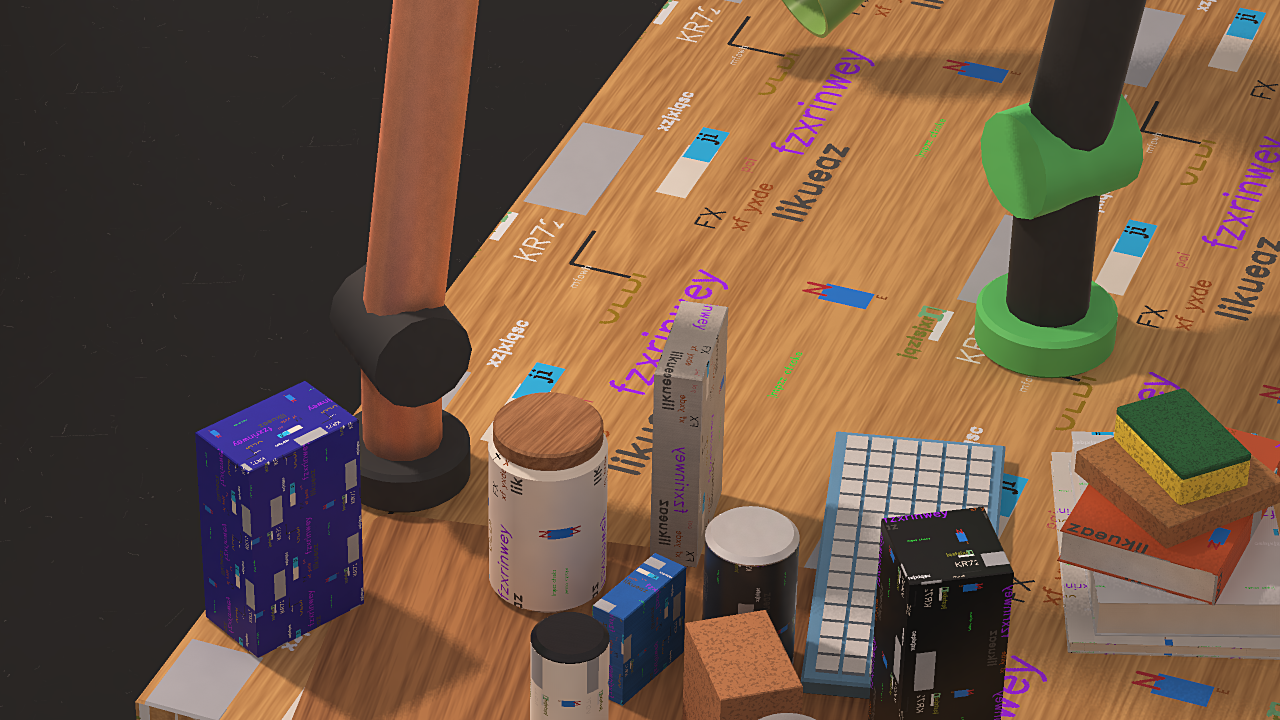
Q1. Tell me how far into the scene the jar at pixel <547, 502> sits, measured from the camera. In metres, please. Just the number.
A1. 2.83

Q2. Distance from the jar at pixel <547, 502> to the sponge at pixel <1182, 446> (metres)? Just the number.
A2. 0.46

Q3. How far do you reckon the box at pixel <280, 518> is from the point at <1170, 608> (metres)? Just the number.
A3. 0.64

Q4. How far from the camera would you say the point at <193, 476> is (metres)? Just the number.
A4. 4.55

